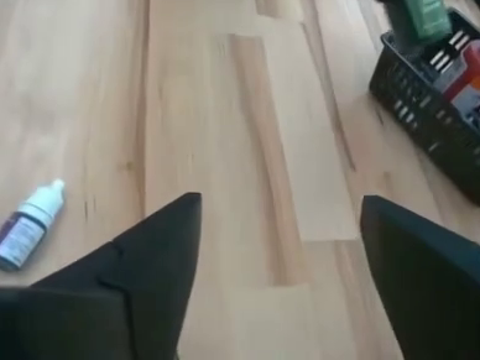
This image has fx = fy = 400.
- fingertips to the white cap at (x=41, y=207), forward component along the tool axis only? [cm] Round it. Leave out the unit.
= 8
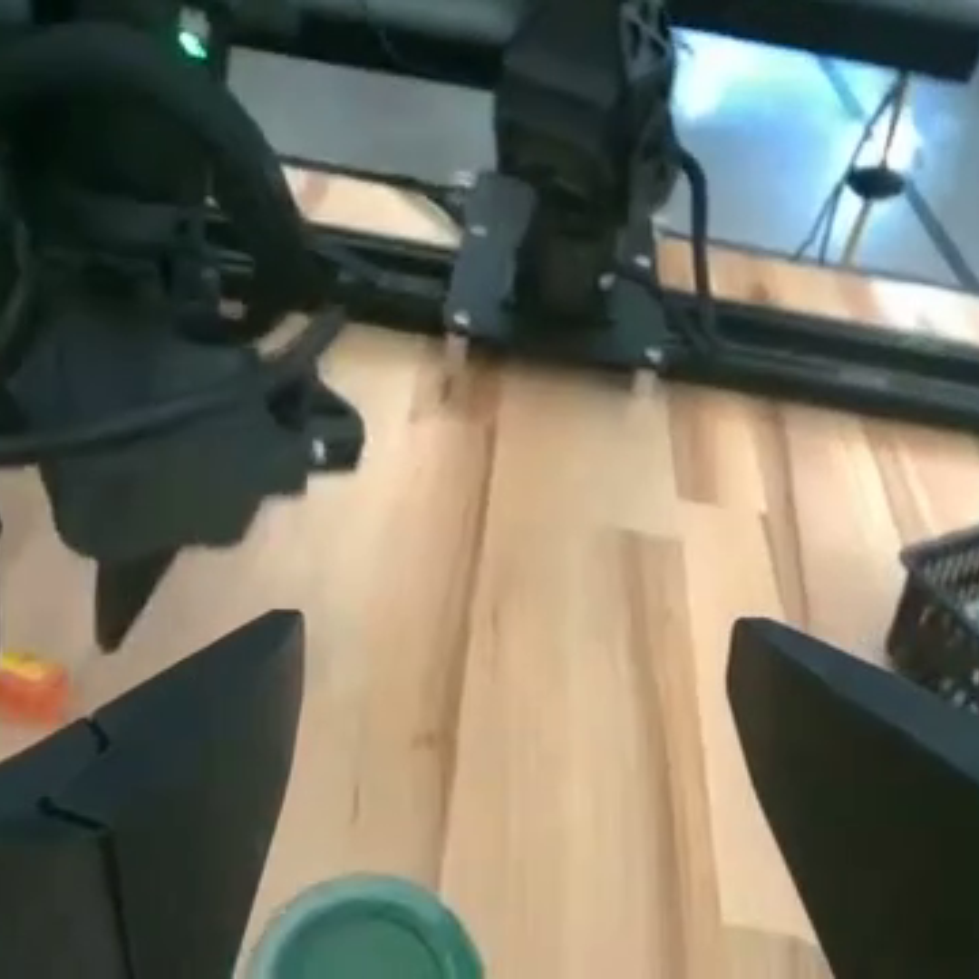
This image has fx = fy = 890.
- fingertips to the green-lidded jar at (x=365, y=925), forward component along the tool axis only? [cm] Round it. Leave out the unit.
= 3
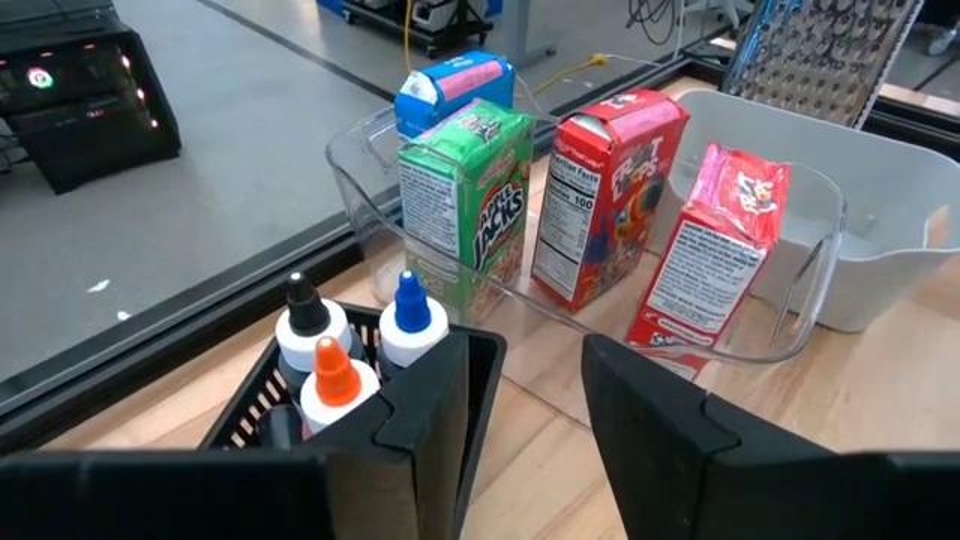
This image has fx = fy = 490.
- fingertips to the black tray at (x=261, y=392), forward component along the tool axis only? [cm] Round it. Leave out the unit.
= 10
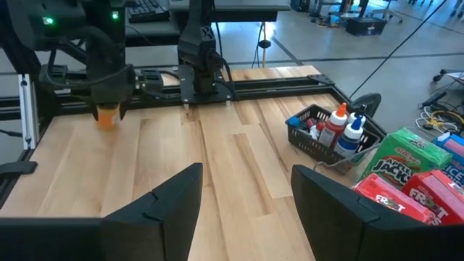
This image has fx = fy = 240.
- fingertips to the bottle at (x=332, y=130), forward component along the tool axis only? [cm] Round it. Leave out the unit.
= 32
